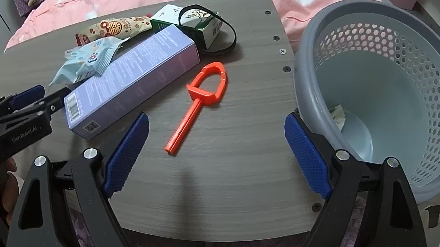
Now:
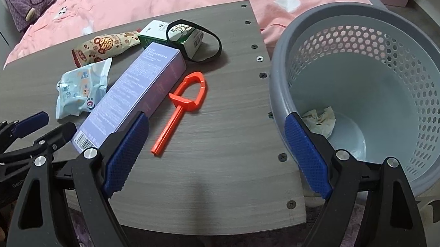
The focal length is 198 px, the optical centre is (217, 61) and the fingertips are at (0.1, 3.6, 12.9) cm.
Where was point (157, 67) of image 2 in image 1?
[163, 54]
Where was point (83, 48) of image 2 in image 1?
[88, 32]
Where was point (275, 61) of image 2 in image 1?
[301, 53]
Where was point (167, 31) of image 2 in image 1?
[179, 17]
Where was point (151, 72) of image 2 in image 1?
[156, 58]
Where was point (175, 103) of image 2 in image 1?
[193, 95]
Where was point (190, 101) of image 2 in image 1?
[210, 93]
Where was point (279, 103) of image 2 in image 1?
[308, 99]
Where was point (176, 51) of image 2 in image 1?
[188, 38]
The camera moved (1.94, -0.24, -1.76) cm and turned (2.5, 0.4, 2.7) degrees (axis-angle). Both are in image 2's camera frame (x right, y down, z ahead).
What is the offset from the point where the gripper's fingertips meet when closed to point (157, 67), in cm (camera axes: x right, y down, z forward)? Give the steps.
In image 1: (163, 54)
Lens distortion: too large to triangulate
Depth ≈ 19.8 cm
Right of the camera ≈ -6.2 cm
Down from the camera ≈ 0.6 cm
Offset = (right, down, depth) - fingertips = (-6.2, 0.6, 19.8) - (0.1, 3.6, 12.9) = (-6.3, -3.0, 6.9) cm
Would the fingertips close on that exact spot? no
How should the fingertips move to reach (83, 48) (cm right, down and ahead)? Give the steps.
In image 1: (88, 32)
Lens distortion: too large to triangulate
Depth ≈ 23.7 cm
Right of the camera ≈ -19.2 cm
Down from the camera ≈ -1.9 cm
Offset = (right, down, depth) - fingertips = (-19.2, -1.9, 23.7) - (0.1, 3.6, 12.9) = (-19.3, -5.5, 10.8) cm
Would the fingertips close on that exact spot? no
